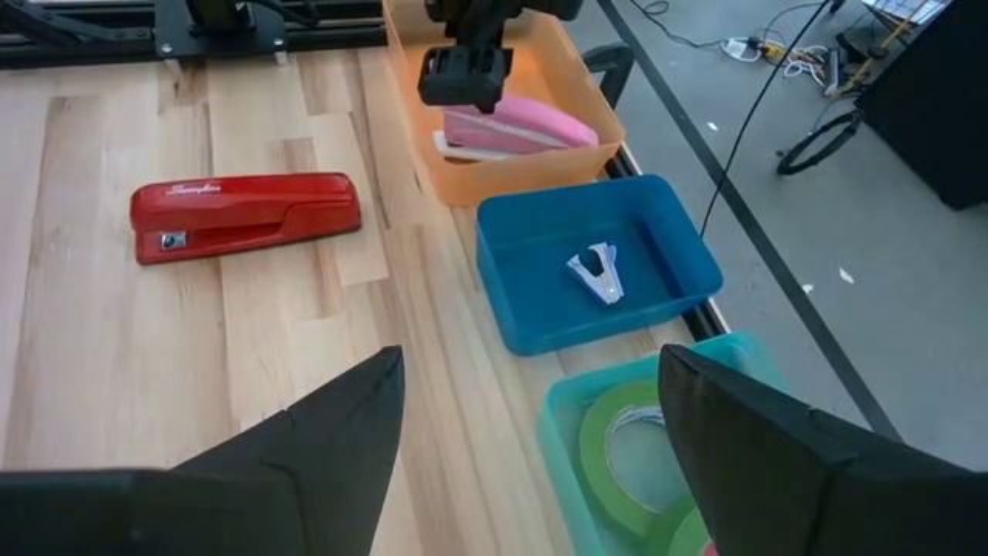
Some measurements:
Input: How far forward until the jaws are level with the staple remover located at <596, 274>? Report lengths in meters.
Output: 0.343 m more.
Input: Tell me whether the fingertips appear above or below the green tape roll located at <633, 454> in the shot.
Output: The fingertips appear above the green tape roll located at <633, 454> in the shot.
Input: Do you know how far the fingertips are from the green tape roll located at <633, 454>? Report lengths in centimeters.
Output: Around 32.1 cm, I'd say.
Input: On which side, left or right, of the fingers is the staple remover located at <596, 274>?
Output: Confirmed: right.
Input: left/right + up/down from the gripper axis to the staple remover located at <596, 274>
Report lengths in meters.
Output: It's 0.088 m right and 0.101 m down in the gripper's frame.
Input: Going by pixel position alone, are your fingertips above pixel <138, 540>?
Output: Yes.
